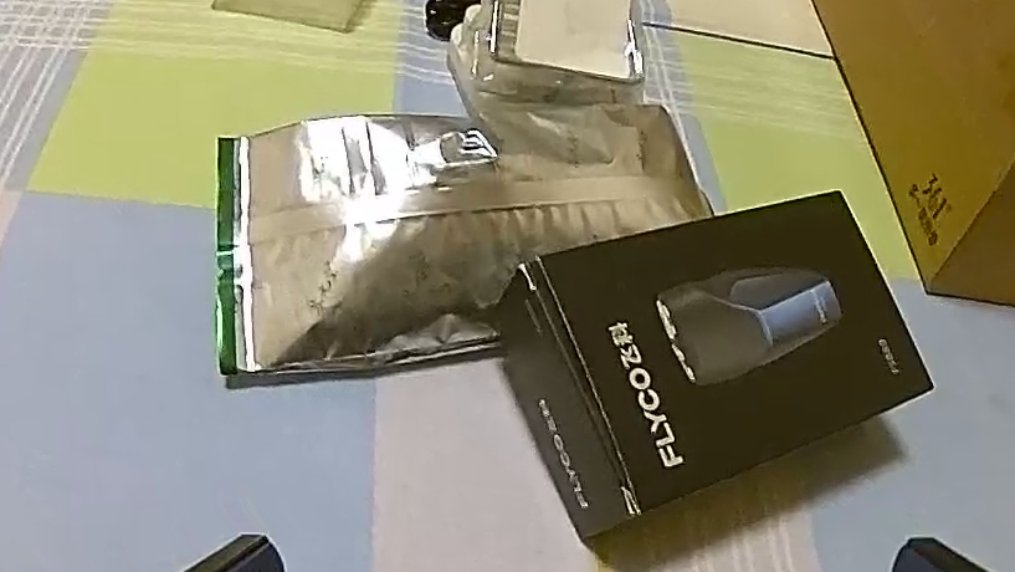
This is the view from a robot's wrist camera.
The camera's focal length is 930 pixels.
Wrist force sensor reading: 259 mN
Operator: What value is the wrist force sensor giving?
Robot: 259 mN
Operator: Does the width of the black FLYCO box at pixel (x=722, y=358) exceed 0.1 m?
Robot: No.
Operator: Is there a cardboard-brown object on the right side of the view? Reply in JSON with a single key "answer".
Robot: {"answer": "yes"}
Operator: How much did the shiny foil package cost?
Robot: Can't tell from the photo.
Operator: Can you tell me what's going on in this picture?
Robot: A black FLYCO box leans on a shiny silver pouch with a green edge, on a checked cloth in blue, green and white, with a clear plastic package behind and a brown box to the right.
